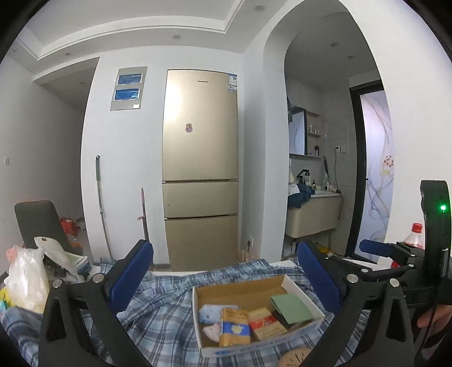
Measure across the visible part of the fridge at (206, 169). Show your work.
Actual size ≈ 51.7 cm
Edges: (162, 170), (238, 169)
Apparent size = √((238 - 162)² + (170 - 169)²) = 76 px
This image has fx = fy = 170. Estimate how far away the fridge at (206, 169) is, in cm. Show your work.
Depth = focal length · actual size / apparent size = 170 · 51.7 / 76 = 115.6 cm
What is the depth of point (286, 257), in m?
1.94
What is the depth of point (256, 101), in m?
1.44
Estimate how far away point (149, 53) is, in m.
1.31
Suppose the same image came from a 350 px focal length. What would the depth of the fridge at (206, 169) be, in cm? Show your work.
Depth = focal length · actual size / apparent size = 350 · 51.7 / 76 = 238.1 cm
